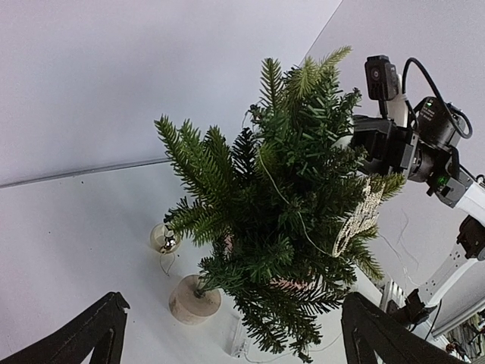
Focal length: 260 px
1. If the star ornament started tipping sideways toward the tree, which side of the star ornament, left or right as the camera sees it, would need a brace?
Left.
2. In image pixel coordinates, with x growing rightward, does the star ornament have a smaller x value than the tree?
No.
